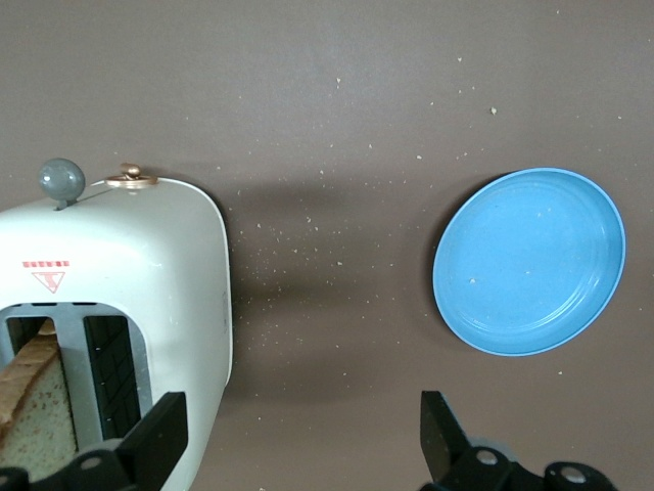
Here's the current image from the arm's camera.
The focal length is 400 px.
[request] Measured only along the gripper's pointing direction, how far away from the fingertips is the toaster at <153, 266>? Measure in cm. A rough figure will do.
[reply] 6 cm
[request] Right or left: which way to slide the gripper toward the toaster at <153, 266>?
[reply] left
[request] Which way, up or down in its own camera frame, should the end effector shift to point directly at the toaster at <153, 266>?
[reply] up
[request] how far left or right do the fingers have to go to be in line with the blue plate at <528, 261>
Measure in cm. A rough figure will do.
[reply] right by 22 cm
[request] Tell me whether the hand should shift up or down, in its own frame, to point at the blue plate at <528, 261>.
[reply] up
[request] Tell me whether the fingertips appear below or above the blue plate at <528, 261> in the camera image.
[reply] below
